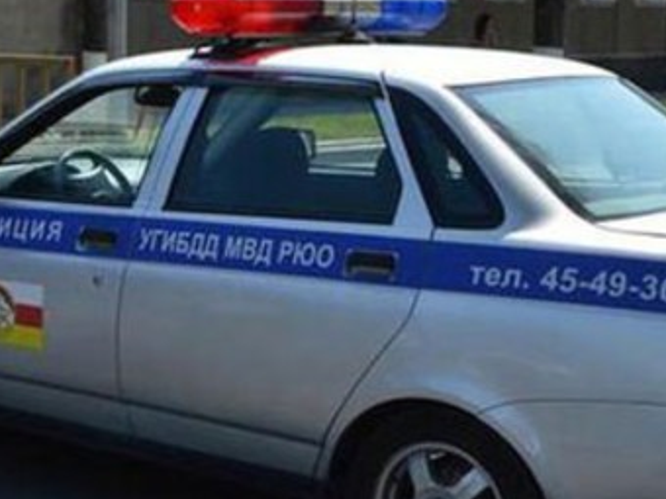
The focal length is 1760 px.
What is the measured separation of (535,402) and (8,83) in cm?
727

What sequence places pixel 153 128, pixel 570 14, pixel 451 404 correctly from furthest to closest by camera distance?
pixel 570 14
pixel 153 128
pixel 451 404

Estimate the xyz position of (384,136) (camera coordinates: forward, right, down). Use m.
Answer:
(5.16, 0.15, -0.33)

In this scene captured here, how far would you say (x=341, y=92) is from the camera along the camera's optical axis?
17.5 ft

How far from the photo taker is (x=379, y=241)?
501 centimetres

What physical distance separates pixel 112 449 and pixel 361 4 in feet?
5.77

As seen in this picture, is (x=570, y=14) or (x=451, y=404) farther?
(x=570, y=14)

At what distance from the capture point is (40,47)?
23601mm

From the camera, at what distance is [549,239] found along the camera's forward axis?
4733 millimetres

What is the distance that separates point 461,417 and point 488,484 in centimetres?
20

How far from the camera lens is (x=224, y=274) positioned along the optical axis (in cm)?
532

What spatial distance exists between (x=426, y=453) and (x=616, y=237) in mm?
810

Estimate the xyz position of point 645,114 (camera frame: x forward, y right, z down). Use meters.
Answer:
(5.74, 1.02, -0.44)

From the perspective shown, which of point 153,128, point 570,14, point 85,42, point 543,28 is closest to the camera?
point 153,128

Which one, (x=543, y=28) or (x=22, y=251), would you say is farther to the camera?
(x=543, y=28)

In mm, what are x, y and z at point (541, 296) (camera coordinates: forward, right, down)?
(4687, 555, 125)

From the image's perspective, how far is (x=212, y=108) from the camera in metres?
5.59

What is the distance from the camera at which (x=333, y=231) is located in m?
5.12

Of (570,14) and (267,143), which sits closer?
(267,143)

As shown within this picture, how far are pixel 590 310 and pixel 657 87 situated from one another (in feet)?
105

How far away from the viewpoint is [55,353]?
18.9ft

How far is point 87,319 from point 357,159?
1073 mm

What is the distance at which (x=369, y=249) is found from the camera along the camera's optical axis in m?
5.02
